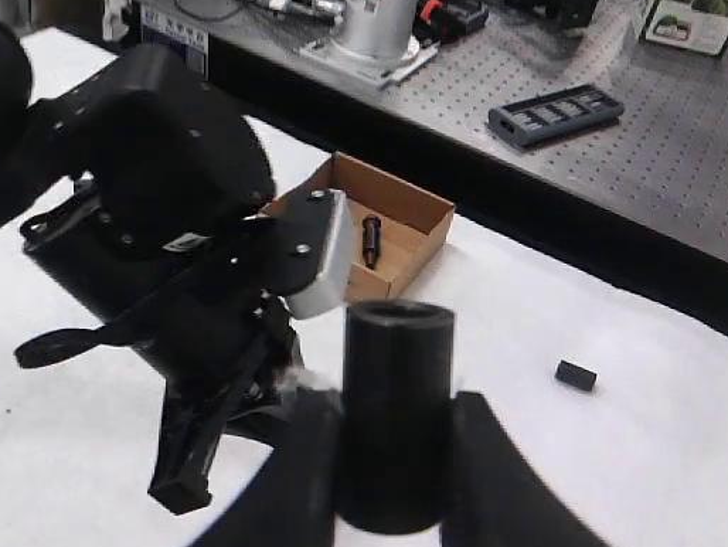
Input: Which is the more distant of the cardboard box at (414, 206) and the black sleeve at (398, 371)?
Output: The cardboard box
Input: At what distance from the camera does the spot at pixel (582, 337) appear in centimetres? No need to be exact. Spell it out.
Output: Sixty-eight centimetres
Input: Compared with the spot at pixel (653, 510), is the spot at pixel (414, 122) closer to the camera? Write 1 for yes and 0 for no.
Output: 0
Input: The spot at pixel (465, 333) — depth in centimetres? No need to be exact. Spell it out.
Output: Sixty-six centimetres
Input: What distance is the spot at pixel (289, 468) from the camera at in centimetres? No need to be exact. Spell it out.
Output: Nine centimetres
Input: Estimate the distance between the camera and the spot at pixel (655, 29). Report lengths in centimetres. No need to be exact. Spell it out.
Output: One hundred eight centimetres
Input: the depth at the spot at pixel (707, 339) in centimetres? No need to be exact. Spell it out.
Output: Seventy centimetres
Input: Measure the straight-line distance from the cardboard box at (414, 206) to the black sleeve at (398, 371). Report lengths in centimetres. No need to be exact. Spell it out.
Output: Sixty-four centimetres
